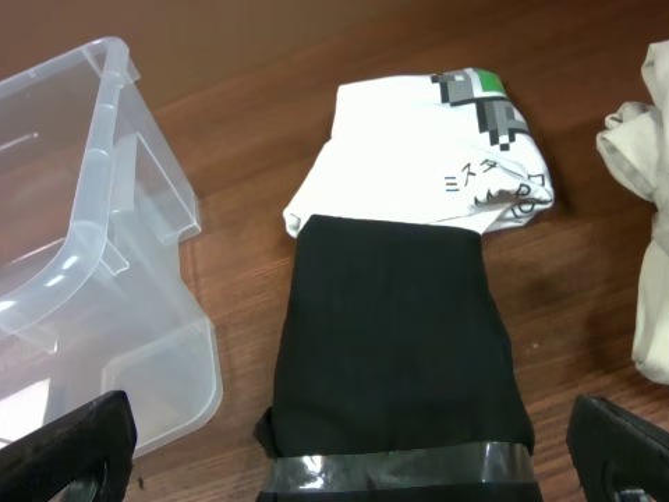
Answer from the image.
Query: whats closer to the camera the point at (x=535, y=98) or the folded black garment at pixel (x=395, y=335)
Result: The folded black garment at pixel (x=395, y=335)
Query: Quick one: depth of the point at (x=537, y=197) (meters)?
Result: About 0.263 m
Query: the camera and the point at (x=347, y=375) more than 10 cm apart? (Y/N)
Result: Y
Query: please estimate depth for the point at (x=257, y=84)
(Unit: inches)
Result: About 21.2 in
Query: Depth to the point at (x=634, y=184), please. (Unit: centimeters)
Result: About 22.6 cm
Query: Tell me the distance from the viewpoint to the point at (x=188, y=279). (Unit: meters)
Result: About 0.342 m
